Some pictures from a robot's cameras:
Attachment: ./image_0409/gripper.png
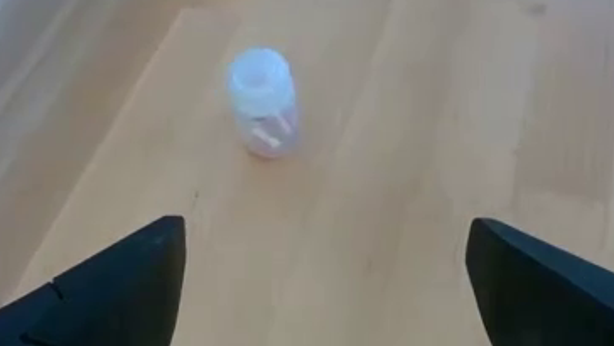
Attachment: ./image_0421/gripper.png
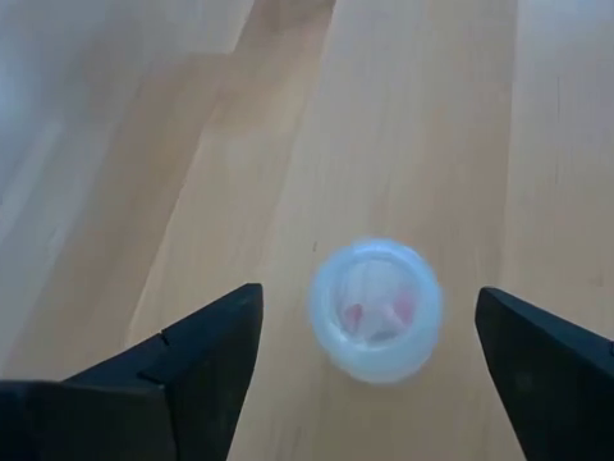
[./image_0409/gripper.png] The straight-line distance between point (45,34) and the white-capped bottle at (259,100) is two hundred eight millimetres.
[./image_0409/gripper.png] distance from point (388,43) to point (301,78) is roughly sixty-one millimetres
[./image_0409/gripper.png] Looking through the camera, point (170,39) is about three hundred sixty-five millimetres away.
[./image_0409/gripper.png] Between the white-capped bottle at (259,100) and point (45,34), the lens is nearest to the white-capped bottle at (259,100).
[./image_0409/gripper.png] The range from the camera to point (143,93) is three hundred forty-six millimetres.
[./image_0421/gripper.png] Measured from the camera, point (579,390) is sixty-five millimetres away.
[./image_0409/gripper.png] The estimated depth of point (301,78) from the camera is three hundred forty-one millimetres.
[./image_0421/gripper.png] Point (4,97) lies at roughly two hundred forty-seven millimetres from the camera.
